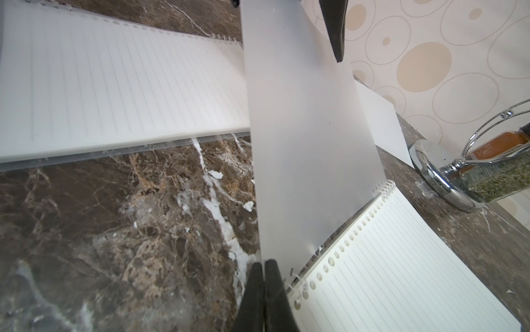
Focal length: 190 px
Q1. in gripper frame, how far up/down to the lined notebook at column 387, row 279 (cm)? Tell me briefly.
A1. Shift 7.4 centimetres down.

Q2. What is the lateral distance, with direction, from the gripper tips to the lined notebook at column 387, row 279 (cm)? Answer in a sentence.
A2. Measured sideways from the fingers, the position of the lined notebook at column 387, row 279 is 11.2 centimetres to the right.

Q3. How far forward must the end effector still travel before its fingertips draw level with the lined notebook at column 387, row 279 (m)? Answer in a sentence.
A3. The approach depth from the fingertips to the lined notebook at column 387, row 279 is about 0.046 metres.

